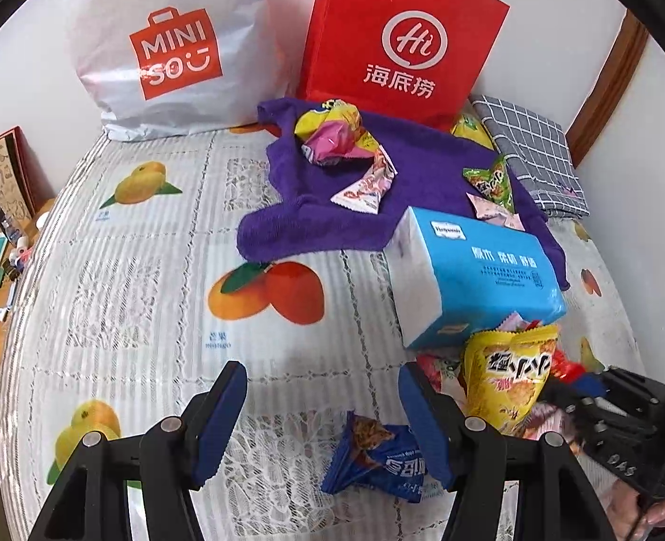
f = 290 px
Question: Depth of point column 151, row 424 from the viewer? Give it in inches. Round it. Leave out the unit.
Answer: 5

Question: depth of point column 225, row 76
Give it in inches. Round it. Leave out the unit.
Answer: 10

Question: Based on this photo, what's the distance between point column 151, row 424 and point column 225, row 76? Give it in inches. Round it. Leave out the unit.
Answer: 13

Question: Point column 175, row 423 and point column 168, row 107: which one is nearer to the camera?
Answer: point column 175, row 423

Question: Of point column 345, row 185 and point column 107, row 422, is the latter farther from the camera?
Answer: no

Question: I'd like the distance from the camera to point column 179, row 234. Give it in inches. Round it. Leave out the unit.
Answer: 8

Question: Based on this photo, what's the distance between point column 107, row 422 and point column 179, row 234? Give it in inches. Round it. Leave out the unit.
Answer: 6

